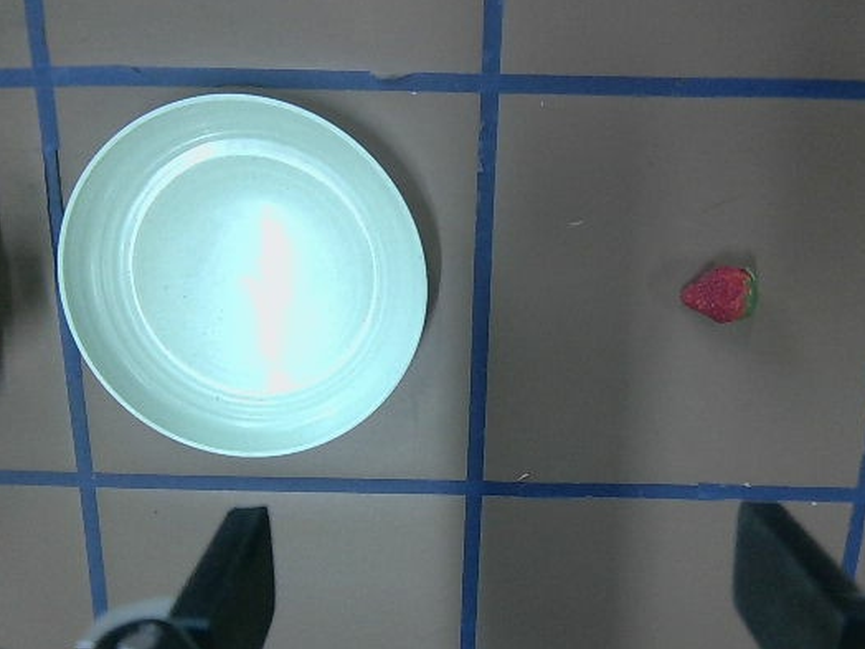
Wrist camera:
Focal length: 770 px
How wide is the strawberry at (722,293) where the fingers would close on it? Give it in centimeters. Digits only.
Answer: 3.9
